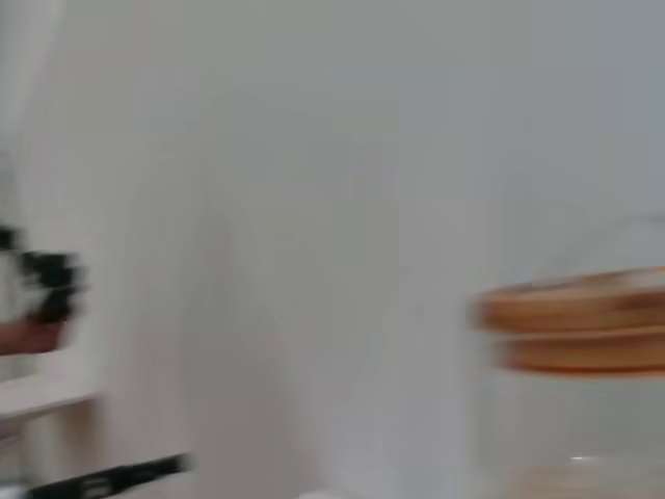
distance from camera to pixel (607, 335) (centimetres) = 24
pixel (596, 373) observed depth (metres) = 0.25
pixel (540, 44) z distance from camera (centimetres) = 32
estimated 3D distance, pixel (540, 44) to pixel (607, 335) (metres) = 0.16
